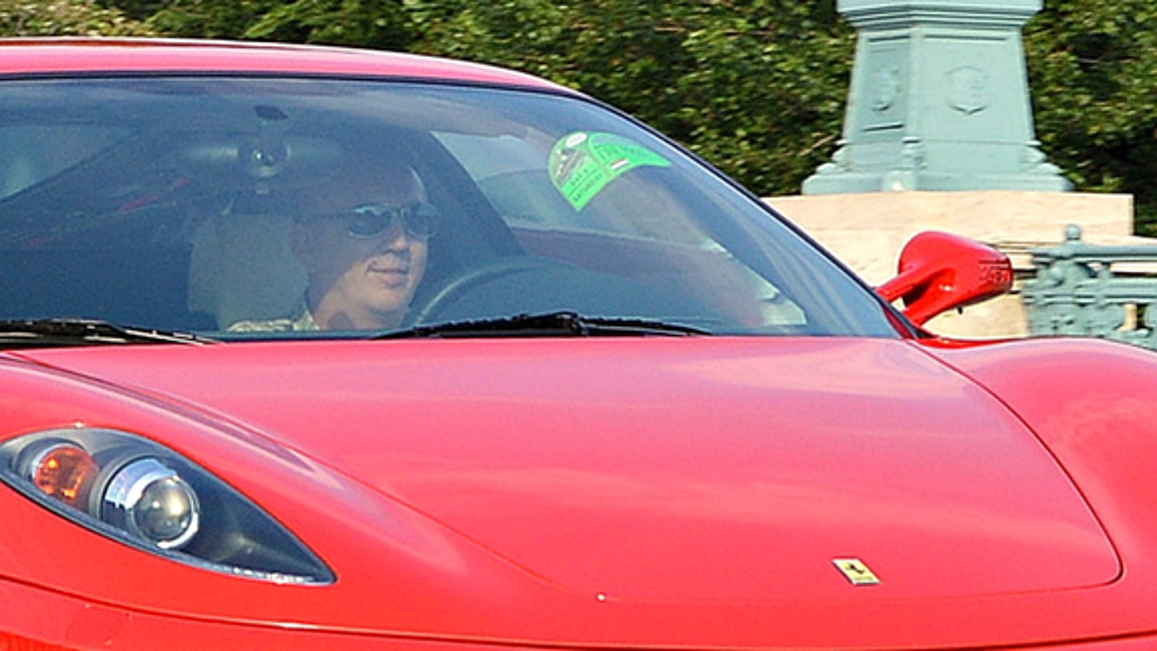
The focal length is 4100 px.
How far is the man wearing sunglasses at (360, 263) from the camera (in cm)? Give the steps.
Edges: (360, 159), (360, 331)
Physical size ≈ 25.1 cm
Apparent size = 331 - 159 = 172 px
Depth = focal length * physical size / apparent size = 4100 * 25.1 / 172 = 598.3 cm
